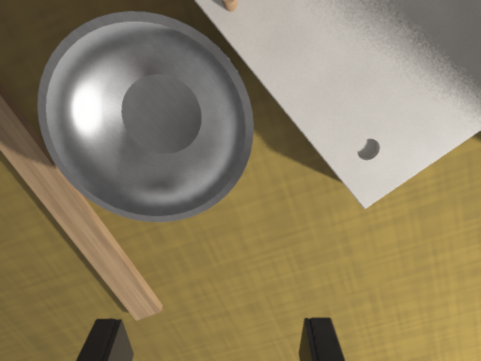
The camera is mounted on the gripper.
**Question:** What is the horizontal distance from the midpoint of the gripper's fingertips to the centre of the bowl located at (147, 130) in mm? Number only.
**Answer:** 66

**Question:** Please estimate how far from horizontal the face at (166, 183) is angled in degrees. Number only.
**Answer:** 42

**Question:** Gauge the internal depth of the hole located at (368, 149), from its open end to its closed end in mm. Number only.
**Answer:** 4

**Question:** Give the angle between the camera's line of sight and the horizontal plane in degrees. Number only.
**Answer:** 66

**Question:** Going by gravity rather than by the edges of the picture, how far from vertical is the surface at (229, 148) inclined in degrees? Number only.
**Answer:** 38

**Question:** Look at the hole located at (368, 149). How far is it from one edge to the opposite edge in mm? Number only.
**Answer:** 11

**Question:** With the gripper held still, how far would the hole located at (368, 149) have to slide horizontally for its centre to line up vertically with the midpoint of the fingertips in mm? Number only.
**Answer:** 87

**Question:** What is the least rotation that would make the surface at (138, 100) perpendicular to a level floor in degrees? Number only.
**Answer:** 90

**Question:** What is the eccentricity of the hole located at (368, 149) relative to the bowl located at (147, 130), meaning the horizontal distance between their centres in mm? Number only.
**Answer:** 108

